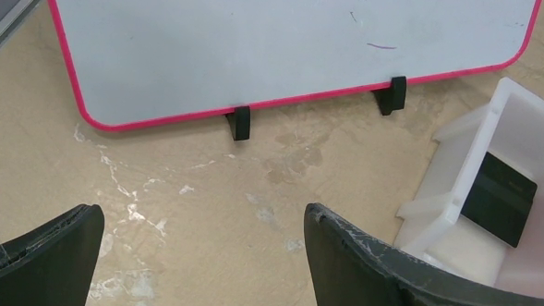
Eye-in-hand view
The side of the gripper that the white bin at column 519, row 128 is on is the right.
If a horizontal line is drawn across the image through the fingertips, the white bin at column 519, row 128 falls above it.
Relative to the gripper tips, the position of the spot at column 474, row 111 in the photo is higher.
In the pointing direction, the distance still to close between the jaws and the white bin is 16.4cm.
